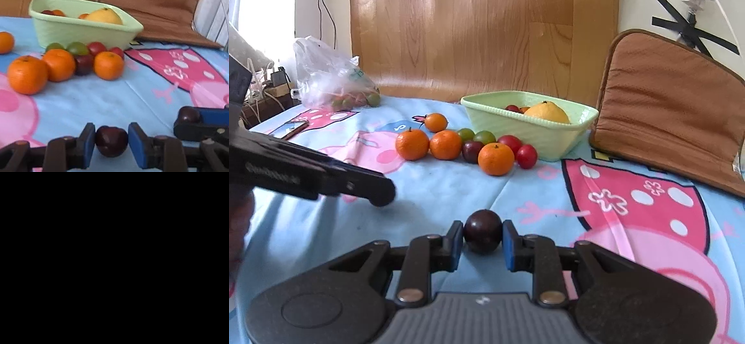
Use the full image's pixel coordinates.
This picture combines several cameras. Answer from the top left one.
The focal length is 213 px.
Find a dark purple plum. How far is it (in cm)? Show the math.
Position in the image: (111, 141)
Opposite edges: (109, 157), (113, 126)
Span in the image = √((113 − 109)² + (157 − 126)²) = 31 px
Real span ≈ 2.3 cm
Distance from the camera = focal length × real span / span in the image = 213 × 2.3 / 31 = 15.8 cm
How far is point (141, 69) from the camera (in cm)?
32.0
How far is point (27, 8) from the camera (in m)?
0.443
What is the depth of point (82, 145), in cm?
11.1
